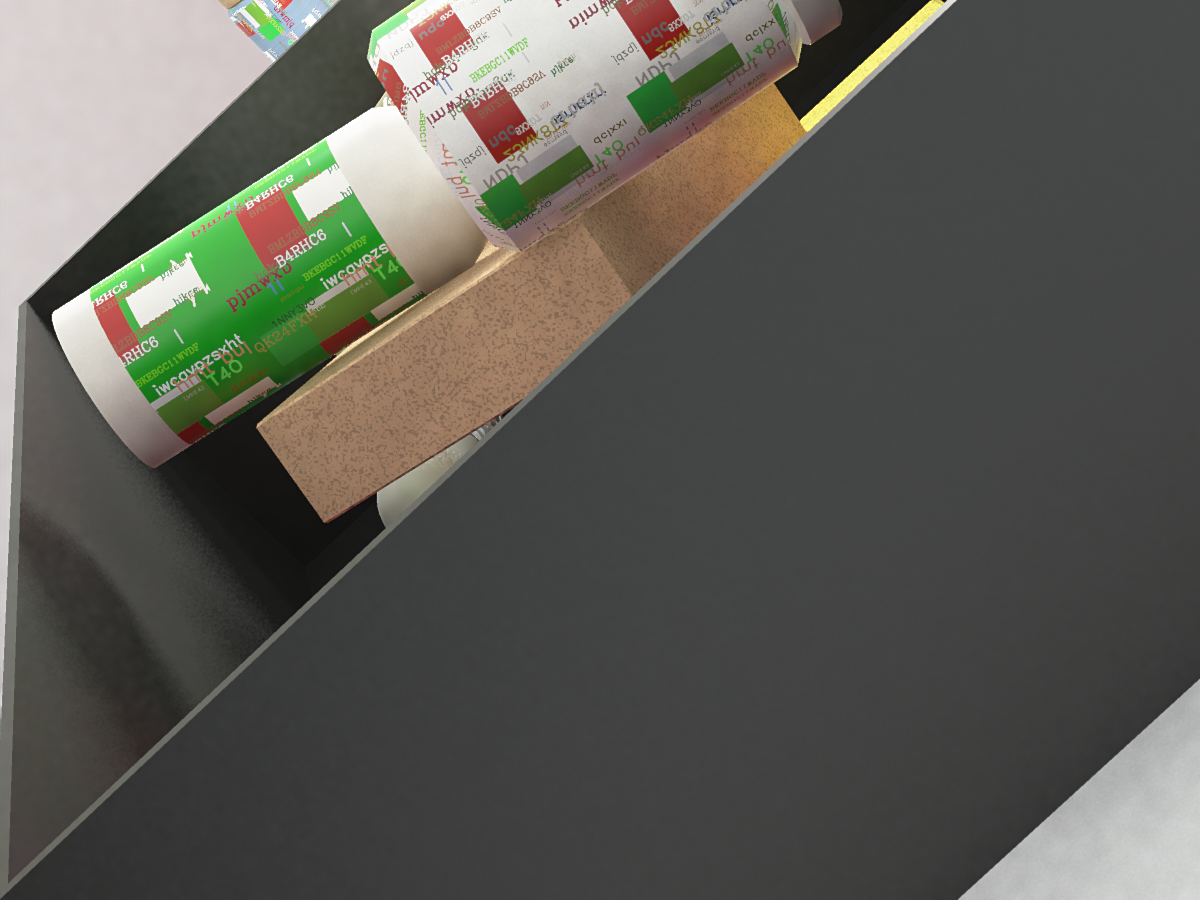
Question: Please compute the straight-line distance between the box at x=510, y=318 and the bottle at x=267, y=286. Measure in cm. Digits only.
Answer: 9.3

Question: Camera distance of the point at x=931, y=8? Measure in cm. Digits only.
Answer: 114.2

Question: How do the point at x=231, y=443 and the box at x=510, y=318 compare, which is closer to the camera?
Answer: box at x=510, y=318

